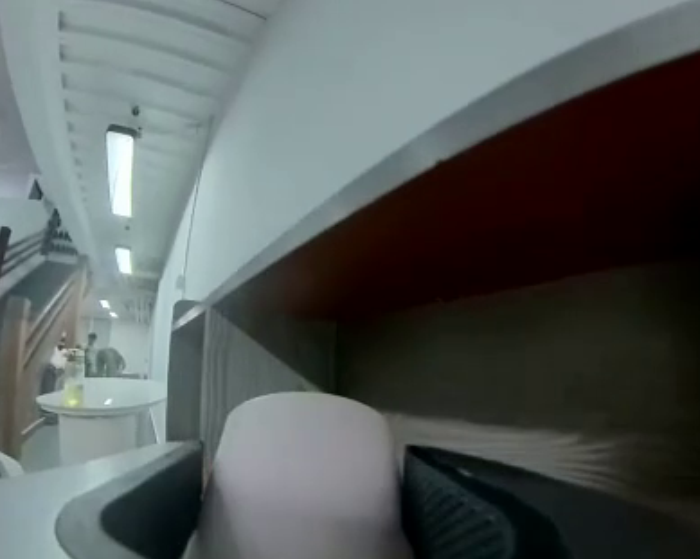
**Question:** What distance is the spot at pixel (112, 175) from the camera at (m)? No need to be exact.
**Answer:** Roughly 1.52 meters from the viewpoint.

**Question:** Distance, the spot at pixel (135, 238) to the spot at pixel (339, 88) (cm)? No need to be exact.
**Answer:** Around 401 centimeters, point to point.

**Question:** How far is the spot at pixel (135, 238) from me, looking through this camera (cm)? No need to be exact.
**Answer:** About 311 centimeters.

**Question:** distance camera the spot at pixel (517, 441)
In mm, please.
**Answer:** It's 136 millimeters away.

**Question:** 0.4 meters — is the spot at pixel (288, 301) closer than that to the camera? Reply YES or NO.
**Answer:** YES

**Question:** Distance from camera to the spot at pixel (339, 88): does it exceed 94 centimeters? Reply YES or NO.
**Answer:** NO

